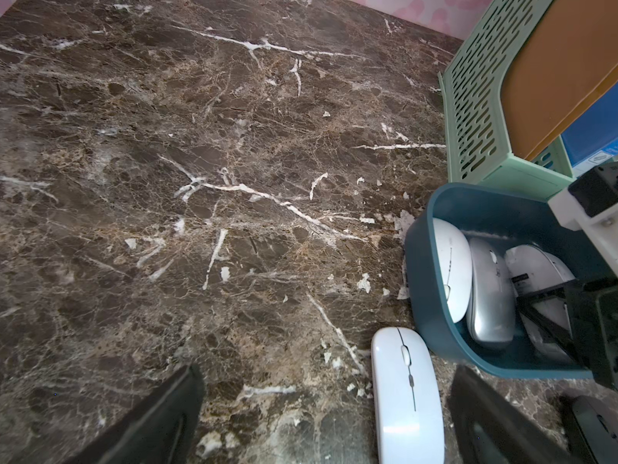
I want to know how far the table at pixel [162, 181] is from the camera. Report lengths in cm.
26 centimetres
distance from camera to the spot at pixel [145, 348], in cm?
21 centimetres
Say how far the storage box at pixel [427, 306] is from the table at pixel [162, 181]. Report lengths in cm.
27 centimetres
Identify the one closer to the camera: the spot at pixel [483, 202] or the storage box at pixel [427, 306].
The storage box at pixel [427, 306]
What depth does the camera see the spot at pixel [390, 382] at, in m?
0.21 metres
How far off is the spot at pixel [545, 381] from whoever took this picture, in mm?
256 millimetres
